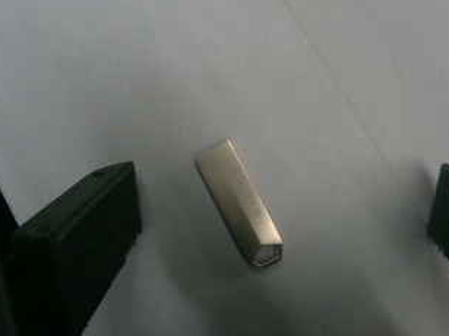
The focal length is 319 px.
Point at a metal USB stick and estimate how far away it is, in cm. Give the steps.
Pixel: (239, 202)
Edge pixels: (210, 149), (271, 266)
Span in the image = sqrt((271 - 210)**2 + (266 - 149)**2) = 132 px
True span ~ 4.0 cm
Distance from the camera = focal length * true span / span in the image = 319 * 4.0 / 132 = 9.7 cm
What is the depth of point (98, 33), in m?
0.105
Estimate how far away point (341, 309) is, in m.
0.096
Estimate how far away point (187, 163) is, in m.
0.101
